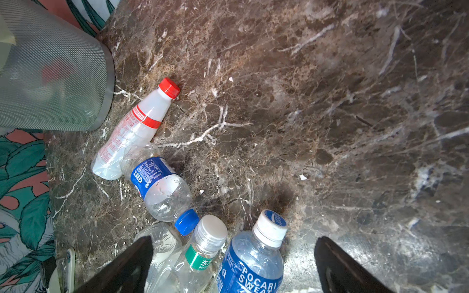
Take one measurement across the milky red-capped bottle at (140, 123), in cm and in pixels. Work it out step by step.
Physical span: about 20.4 cm
Edge pixels: (98, 175), (174, 83)
Span in the image = sqrt((174 - 98)^2 + (175 - 83)^2) = 119 px
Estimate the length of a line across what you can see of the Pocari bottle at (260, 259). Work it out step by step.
Physical span: about 5.8 cm
Edge pixels: (228, 246), (283, 269)
Span in the image = sqrt((283 - 228)^2 + (269 - 246)^2) = 60 px
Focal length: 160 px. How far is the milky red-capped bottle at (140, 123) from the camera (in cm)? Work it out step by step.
Distance = focal length * physical span / span in the image = 160 * 20.4 / 119 = 27.4 cm
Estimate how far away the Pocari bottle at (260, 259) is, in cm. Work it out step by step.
Distance = focal length * physical span / span in the image = 160 * 5.8 / 60 = 15.5 cm
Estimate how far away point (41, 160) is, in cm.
61.4
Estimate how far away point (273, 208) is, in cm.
20.5
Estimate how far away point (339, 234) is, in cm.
17.2
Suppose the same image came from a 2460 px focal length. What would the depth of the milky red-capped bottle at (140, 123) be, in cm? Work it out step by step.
Distance = focal length * physical span / span in the image = 2460 * 20.4 / 119 = 421.7 cm
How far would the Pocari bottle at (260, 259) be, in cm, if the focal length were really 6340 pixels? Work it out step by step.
Distance = focal length * physical span / span in the image = 6340 * 5.8 / 60 = 612.9 cm
